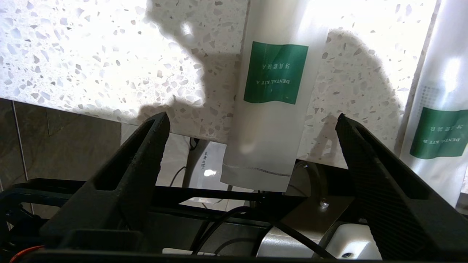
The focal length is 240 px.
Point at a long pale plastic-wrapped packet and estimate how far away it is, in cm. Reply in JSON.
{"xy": [286, 29], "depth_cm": 11.3}
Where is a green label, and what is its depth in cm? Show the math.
Position in the image: (276, 59)
Edges: (271, 100), (280, 44)
Apparent size = √((280 − 271)² + (100 − 44)²) = 57 px
True size ≈ 2.7 cm
Distance from the camera = focal length × true size / apparent size = 240 × 2.7 / 57 = 11.4 cm
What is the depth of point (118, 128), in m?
1.044
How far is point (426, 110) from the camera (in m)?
0.121
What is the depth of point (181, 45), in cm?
11.6
